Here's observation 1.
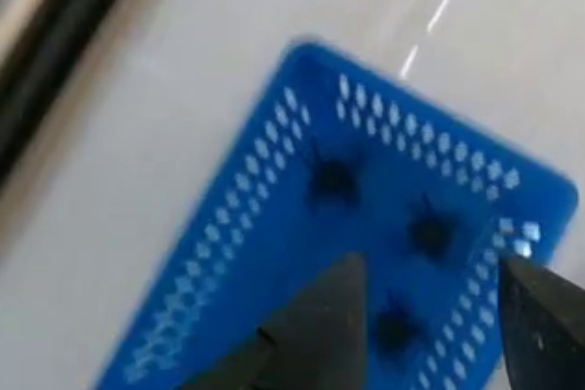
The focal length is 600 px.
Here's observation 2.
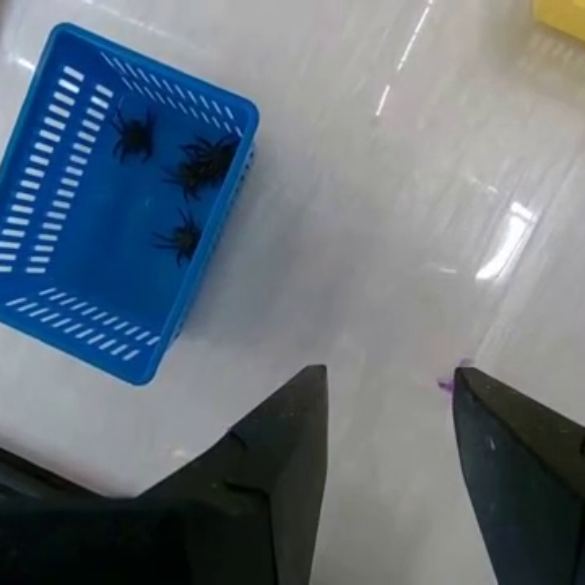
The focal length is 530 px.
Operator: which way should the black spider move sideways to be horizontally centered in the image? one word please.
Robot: right
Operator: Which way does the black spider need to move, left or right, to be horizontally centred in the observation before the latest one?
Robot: left
